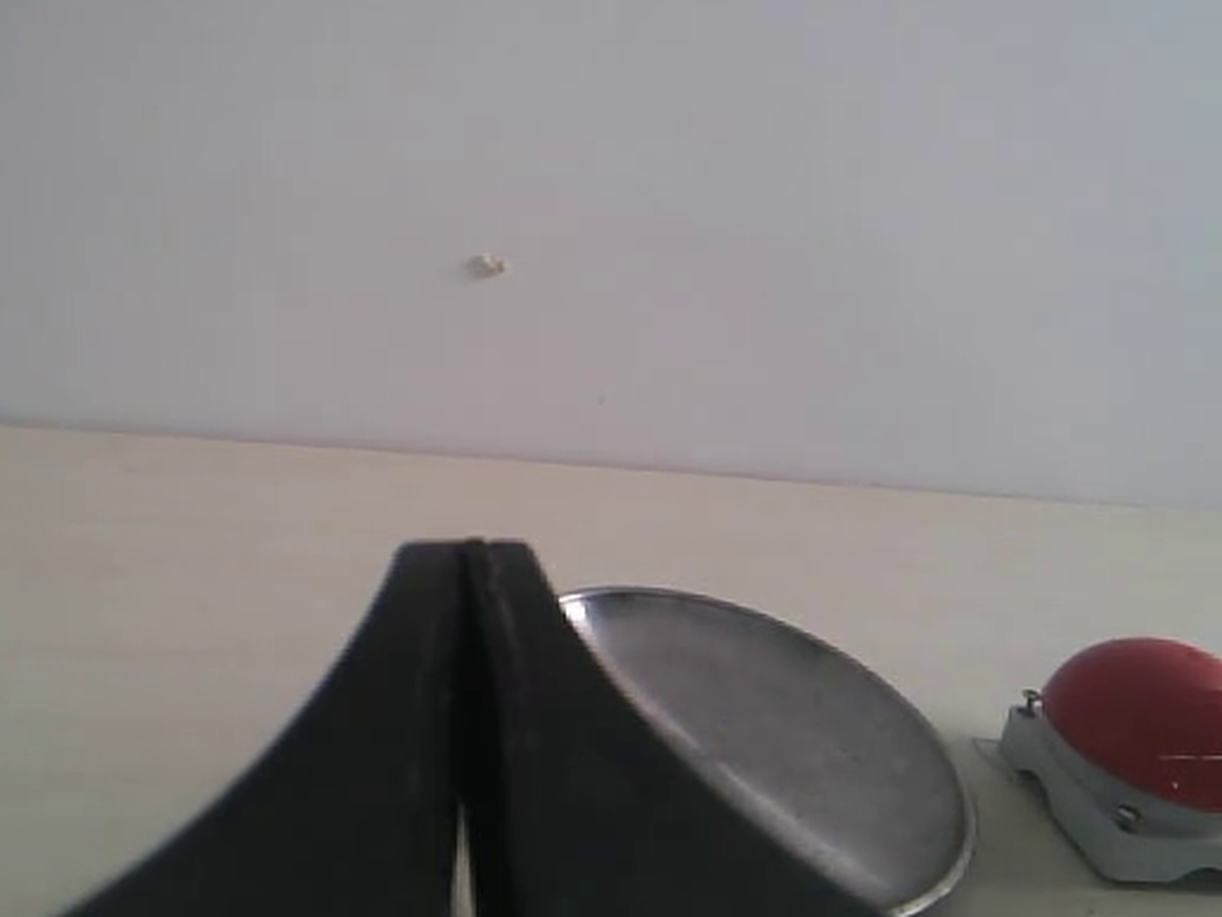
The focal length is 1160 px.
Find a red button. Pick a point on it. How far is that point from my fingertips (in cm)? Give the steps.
Where the fingertips would meet: pixel (475, 625), depth ≈ 12.0 cm
Red button: pixel (1135, 704), depth ≈ 46.6 cm
Ahead = object depth - fingertip depth = 46.6 - 12.0 = 34.6 cm
Right of the fingertips ≈ 26.6 cm
Down from the fingertips ≈ 12.3 cm
Straight-line distance = √(ahead² + right² + down²) = √(34.6² + 26.6² + 12.3²) = 45.3 cm
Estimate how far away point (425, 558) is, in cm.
11.1
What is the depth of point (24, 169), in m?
0.628
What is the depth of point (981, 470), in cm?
79.0
